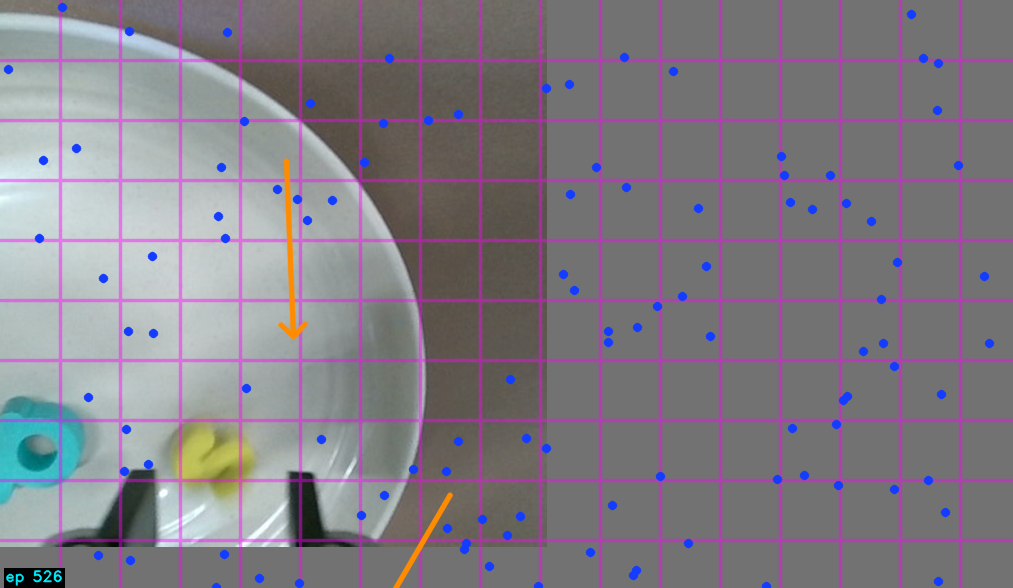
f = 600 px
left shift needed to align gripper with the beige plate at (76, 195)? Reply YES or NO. YES.
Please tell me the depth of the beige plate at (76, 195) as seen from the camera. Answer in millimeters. 152 millimetres.
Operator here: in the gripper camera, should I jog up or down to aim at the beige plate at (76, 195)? Up.
